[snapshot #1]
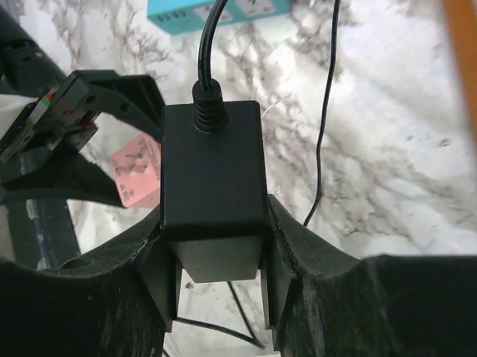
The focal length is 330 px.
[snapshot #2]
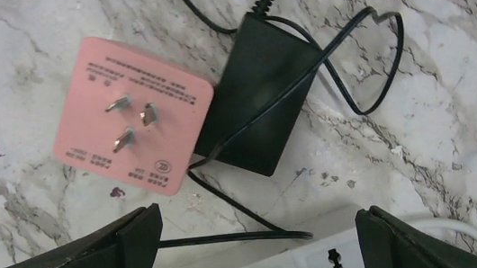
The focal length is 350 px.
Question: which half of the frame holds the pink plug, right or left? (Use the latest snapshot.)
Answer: Left.

